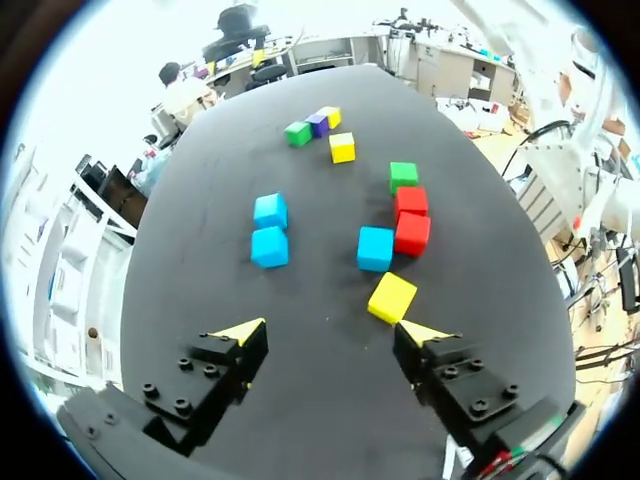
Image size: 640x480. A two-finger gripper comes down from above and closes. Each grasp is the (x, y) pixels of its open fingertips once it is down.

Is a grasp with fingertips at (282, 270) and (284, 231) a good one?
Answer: Yes

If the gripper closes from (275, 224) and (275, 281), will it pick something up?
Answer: No

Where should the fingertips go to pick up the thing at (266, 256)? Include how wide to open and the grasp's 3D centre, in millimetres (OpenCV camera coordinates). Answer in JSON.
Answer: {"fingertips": [[243, 253], [306, 244]], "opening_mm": 76, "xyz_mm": [-62, 5, 225]}

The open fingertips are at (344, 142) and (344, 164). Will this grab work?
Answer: Yes

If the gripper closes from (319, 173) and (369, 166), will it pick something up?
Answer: No

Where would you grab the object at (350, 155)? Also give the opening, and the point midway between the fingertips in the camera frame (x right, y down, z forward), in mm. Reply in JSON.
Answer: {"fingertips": [[324, 155], [360, 150]], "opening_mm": 53, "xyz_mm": [19, -134, 285]}

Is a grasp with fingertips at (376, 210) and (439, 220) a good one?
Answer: Yes

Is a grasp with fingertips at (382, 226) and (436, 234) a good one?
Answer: Yes

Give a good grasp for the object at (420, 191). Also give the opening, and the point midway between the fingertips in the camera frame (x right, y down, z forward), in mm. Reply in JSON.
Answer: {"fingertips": [[353, 231], [433, 236]], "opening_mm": 86, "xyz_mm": [68, -11, 212]}

